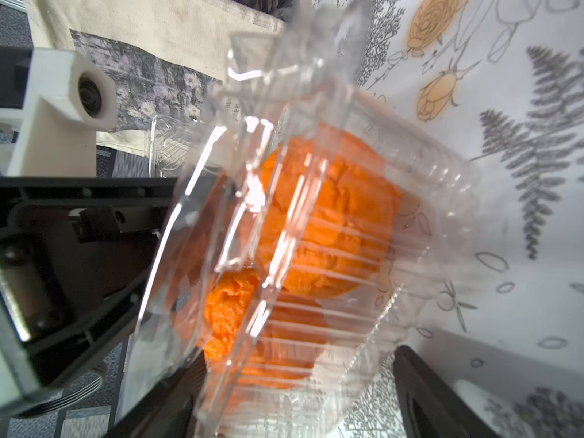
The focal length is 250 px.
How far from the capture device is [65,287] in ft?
0.253

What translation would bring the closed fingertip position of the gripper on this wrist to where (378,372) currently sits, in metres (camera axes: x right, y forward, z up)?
(0.039, 0.021, -0.017)

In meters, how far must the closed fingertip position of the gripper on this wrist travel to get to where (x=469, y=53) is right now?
0.132

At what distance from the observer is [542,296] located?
0.218ft

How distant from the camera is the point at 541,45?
0.247ft

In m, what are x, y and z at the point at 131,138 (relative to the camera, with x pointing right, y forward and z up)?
(-0.288, 0.446, 0.134)

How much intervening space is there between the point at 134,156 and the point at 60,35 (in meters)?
0.355

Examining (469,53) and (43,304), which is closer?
(43,304)

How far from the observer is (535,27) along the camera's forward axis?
77 millimetres

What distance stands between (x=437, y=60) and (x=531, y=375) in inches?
4.55

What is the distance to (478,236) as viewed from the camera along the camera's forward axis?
0.275 ft

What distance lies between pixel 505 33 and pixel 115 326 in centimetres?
16.2

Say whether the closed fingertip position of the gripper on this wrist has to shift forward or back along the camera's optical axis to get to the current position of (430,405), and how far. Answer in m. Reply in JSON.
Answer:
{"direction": "back", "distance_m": 0.026}

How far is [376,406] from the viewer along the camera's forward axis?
0.113 metres

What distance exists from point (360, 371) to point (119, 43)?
1.307 ft

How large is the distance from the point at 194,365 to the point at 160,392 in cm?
1.5

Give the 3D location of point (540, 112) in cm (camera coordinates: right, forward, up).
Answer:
(7.5, 7.3, 3.0)

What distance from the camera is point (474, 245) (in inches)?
3.32

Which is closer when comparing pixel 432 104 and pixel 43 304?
pixel 43 304

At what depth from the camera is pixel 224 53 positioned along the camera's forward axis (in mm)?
315

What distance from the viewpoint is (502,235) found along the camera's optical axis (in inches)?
3.05

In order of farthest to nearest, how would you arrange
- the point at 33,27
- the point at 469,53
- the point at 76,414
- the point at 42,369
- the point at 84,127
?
the point at 76,414 > the point at 33,27 > the point at 84,127 > the point at 469,53 > the point at 42,369

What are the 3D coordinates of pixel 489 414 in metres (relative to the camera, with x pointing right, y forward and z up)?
(0.061, 0.074, -0.056)

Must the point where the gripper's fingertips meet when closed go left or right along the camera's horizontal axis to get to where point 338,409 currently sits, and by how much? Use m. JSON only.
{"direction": "right", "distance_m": 0.024}

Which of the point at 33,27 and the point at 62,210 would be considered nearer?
the point at 62,210

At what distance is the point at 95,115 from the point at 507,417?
0.721 feet

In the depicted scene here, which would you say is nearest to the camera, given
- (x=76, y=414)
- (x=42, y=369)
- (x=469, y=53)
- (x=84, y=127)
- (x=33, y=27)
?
(x=42, y=369)
